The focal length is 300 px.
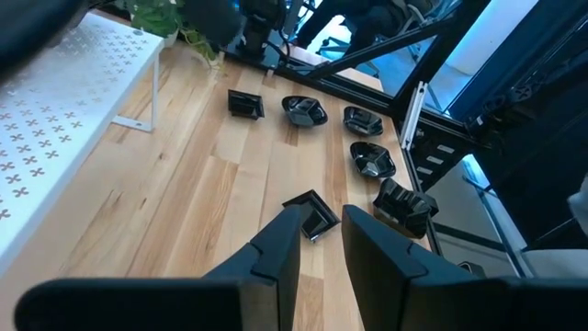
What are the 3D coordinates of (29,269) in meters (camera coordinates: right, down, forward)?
(-0.237, 0.090, 0.262)

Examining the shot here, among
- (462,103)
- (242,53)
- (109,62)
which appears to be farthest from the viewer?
(462,103)

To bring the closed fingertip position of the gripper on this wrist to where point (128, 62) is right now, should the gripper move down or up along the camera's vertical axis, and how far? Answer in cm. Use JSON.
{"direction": "up", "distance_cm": 12.3}

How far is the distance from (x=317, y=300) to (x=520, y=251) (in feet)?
6.924

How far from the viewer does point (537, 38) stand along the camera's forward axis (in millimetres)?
2322

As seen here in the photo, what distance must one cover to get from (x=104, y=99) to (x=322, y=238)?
292 mm

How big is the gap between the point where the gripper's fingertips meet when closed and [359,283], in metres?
0.028

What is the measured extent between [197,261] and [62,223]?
0.138 metres

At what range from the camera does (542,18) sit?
2.317 meters

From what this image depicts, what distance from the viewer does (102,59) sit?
27.6 centimetres

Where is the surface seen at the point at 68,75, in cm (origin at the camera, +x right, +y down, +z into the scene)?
(-19.1, -7.8, 24.7)

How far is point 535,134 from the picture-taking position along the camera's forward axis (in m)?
2.020

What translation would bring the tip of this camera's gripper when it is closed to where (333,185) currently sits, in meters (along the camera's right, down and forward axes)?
(0.050, 0.008, 0.371)

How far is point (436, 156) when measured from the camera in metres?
0.777

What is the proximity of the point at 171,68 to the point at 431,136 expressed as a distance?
0.606 metres

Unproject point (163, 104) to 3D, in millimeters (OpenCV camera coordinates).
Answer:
(-208, -101, 465)

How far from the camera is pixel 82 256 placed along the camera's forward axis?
0.930 ft

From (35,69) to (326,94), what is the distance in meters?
0.527

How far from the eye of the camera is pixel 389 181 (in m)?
0.484

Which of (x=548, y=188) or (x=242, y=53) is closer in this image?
(x=242, y=53)

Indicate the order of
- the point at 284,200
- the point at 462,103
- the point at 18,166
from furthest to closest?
the point at 462,103, the point at 284,200, the point at 18,166

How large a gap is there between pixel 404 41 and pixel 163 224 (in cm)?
54.5

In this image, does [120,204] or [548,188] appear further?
[548,188]

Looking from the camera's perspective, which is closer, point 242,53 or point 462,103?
point 242,53

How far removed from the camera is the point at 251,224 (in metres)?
0.376

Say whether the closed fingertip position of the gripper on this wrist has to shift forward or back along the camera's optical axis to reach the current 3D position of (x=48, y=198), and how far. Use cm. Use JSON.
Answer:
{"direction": "forward", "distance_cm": 6.9}

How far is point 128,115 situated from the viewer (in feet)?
1.388
